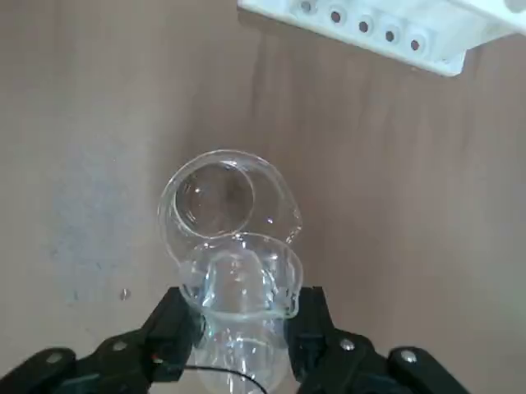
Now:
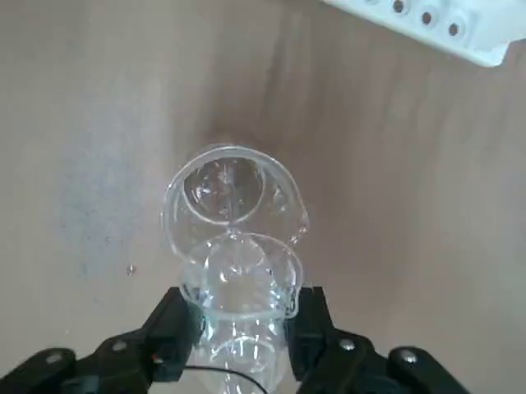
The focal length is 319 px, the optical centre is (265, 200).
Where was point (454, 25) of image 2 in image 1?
[415, 41]
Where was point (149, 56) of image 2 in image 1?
[136, 80]
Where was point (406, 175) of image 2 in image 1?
[389, 180]
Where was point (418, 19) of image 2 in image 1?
[382, 37]
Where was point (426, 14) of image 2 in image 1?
[389, 32]
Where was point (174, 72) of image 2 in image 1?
[161, 94]
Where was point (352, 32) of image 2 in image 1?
[325, 50]
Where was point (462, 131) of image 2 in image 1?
[435, 136]
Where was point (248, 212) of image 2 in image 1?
[240, 225]
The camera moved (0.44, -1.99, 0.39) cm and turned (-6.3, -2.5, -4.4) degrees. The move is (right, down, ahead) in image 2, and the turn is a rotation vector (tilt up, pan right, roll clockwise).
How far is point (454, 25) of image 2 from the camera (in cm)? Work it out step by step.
In image 1: (415, 41)
Lens distortion: small
Corrected for the turn = (415, 41) rotated by (6.3, 2.5, 4.4) degrees = (457, 4)
Disparity in y = 4 - 25 = -21 px
Pixels from centre = 4 - 200 = -196 px
Depth = (focal length * move down - pixels from centre * move ahead) / disparity = (319 * (-1.99) - (-196) * 0.39) / (-21) = (-634.81 - (-76.44)) / (-21) = -558.37 / (-21) = 26.6 cm
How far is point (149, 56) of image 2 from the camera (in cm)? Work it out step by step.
In image 1: (136, 80)
Lens distortion: small
Corrected for the turn = (136, 80) rotated by (6.3, 2.5, 4.4) degrees = (157, 31)
Disparity in y = 31 - 56 = -25 px
Pixels from centre = 31 - 200 = -169 px
Depth = (focal length * move down - pixels from centre * move ahead) / disparity = (319 * (-1.99) - (-169) * 0.39) / (-25) = (-634.81 - (-65.91)) / (-25) = -568.9 / (-25) = 22.8 cm
